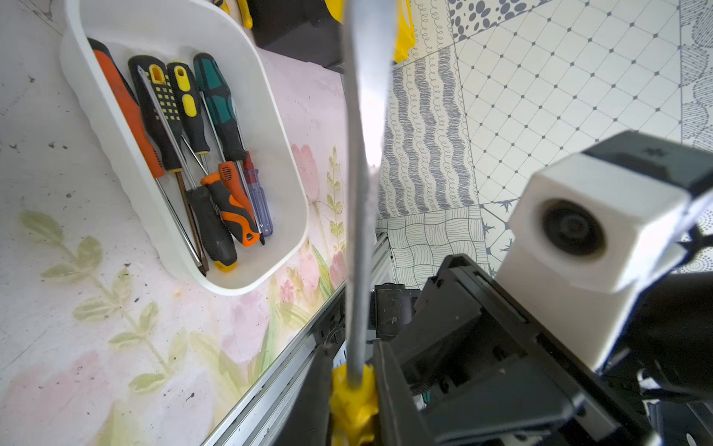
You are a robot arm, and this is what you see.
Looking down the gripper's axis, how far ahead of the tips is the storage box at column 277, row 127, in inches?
approx. 9.9 inches
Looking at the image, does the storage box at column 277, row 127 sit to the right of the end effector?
nope
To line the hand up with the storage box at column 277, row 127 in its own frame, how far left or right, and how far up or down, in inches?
left 3.5 inches / up 1.7 inches
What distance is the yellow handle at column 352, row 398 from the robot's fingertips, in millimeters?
approx. 28 millimeters
